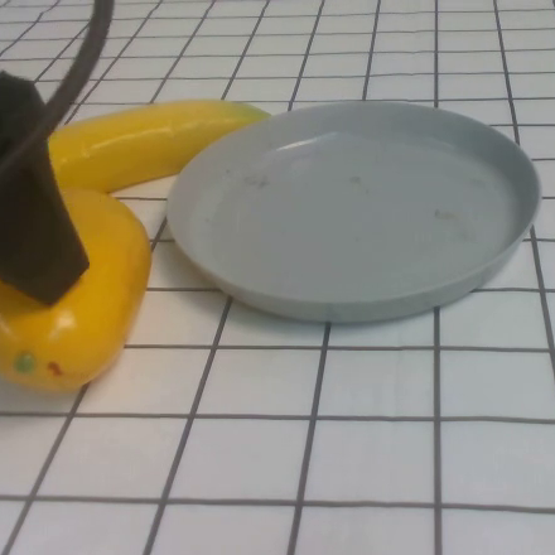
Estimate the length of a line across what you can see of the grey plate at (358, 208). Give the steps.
True size ≈ 18.9 cm
Edges: (168, 219), (537, 205)
Apparent size = √((537 − 168)² + (219 − 205)²) = 369 px
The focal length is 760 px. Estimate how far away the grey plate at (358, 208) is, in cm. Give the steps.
Distance = focal length × true size ÷ apparent size = 760 × 18.9 ÷ 369 = 38.9 cm
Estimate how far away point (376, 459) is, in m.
0.288
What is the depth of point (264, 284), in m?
0.374
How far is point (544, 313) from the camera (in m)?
0.348
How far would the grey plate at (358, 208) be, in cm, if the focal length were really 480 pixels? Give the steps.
Distance = focal length × true size ÷ apparent size = 480 × 18.9 ÷ 369 = 24.6 cm
